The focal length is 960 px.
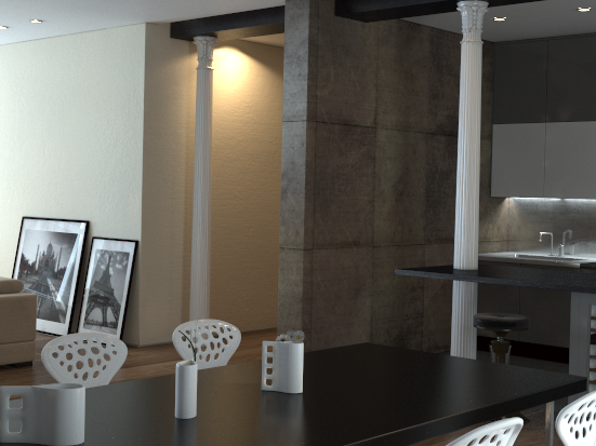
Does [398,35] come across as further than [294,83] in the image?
Yes

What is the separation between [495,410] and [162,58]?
6264mm

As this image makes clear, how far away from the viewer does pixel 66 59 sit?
9708 mm

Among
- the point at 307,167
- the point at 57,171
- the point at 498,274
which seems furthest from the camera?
the point at 57,171

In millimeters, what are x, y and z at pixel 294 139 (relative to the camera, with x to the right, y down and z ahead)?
(-24, -657, 7549)

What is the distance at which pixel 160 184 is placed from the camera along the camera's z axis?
356 inches

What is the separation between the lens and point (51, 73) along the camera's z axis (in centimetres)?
989

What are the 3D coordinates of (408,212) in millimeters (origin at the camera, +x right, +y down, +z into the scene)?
(978, -97, 8466)

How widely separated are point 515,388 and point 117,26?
6.45 metres

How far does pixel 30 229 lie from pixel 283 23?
378 centimetres

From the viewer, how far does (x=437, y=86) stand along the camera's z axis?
8.72 m

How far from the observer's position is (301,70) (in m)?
7.50

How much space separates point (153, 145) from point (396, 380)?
218 inches

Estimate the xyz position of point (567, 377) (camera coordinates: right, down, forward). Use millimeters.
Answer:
(1129, 648, 3996)

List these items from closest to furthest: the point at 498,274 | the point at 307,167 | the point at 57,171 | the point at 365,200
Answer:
the point at 498,274, the point at 307,167, the point at 365,200, the point at 57,171

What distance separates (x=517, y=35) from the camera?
29.3 feet

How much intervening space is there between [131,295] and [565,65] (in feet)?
15.0

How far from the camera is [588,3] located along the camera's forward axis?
7.37 m

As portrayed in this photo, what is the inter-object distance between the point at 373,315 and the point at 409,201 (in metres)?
1.09

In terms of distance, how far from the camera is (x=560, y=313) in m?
8.47

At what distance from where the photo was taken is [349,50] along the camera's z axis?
7.80 m

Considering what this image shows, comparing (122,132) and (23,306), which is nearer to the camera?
(23,306)

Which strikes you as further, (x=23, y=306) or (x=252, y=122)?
(x=252, y=122)
